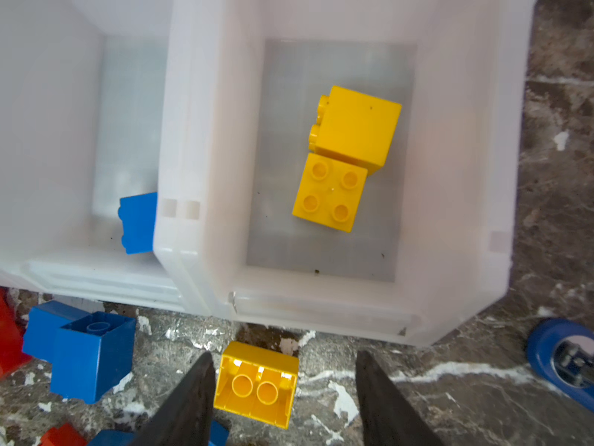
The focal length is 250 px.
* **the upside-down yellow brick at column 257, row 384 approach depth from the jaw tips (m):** 0.03
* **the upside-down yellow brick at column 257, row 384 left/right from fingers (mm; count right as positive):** -15
